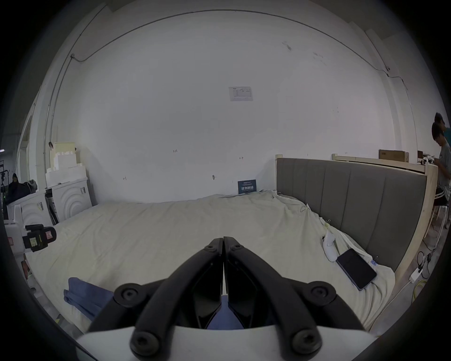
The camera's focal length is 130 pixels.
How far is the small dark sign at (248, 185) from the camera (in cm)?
125.7
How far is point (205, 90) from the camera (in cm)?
108.3
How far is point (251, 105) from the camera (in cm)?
113.3
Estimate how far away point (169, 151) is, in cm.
116.5
